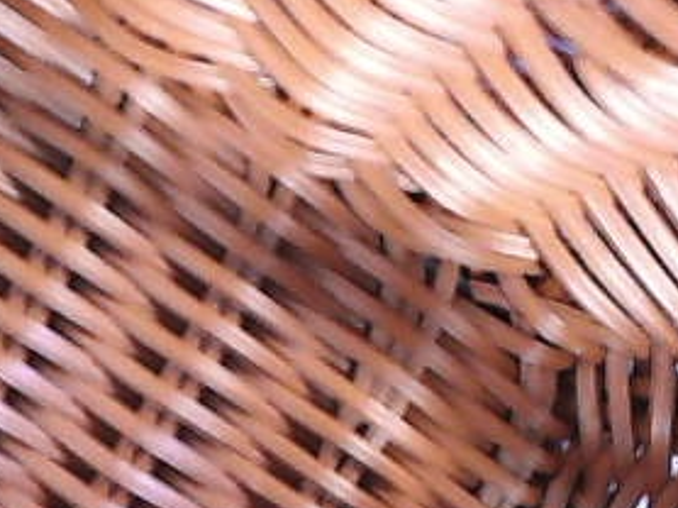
- Could you figure out which of the surface at x=337, y=79 and the surface at x=259, y=494 is farther away? Format: JSON
- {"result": "surface at x=259, y=494"}
- What distance separates the surface at x=218, y=10 from the surface at x=476, y=179? Report lengths in metres. Format: JSON
- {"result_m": 0.034}
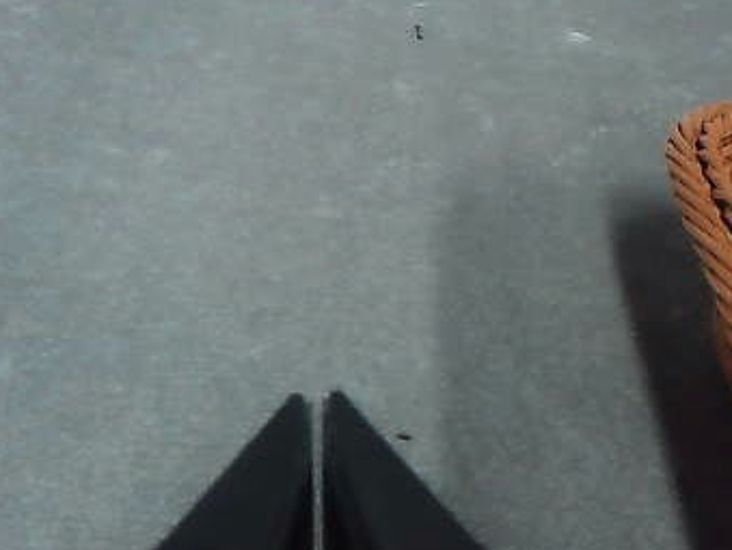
- Could you figure out which of the surface at x=441, y=544 and the surface at x=50, y=236 is farther away? Format: JSON
- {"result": "surface at x=50, y=236"}
- What distance separates the surface at x=432, y=208 from the surface at x=50, y=389? Report lengths in metres. Format: JSON
- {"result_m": 0.152}
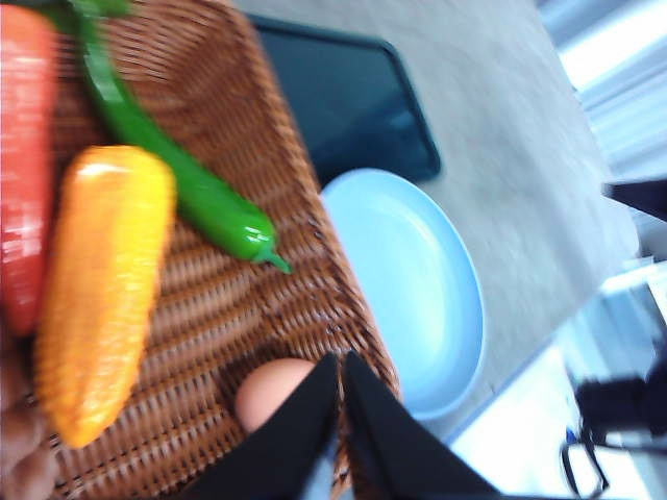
- Could you figure out which of the surface at x=124, y=72 and the surface at x=513, y=302 is farther away? Format: JSON
- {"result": "surface at x=513, y=302"}
- What distance separates the surface at x=513, y=302 from the surface at x=247, y=307? Report lengths in metres. Format: JSON
- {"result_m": 0.332}
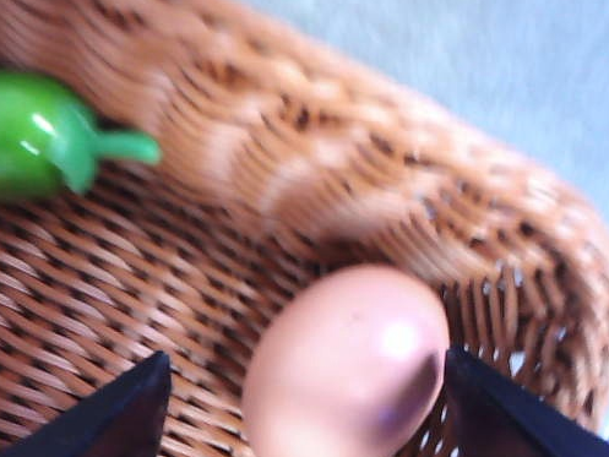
- Could you figure out which of the surface at x=528, y=417 and the surface at x=567, y=262 is farther away? Format: JSON
- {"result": "surface at x=567, y=262"}
- What distance separates the surface at x=528, y=417 from the surface at x=267, y=54? Report lengths in metres. Format: JSON
- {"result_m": 0.083}
